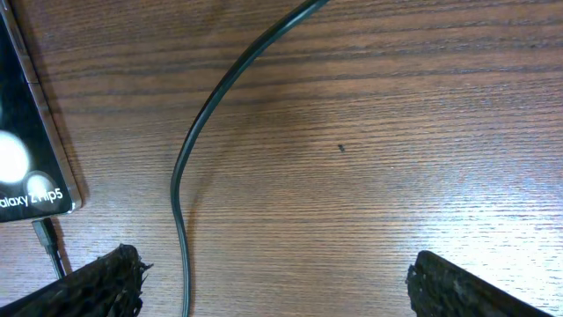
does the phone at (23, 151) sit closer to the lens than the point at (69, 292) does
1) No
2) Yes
1

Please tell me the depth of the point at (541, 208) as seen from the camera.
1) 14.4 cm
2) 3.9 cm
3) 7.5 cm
1

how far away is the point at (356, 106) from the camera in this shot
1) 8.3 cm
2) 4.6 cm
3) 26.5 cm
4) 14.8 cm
4

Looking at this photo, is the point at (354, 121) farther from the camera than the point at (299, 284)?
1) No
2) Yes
1

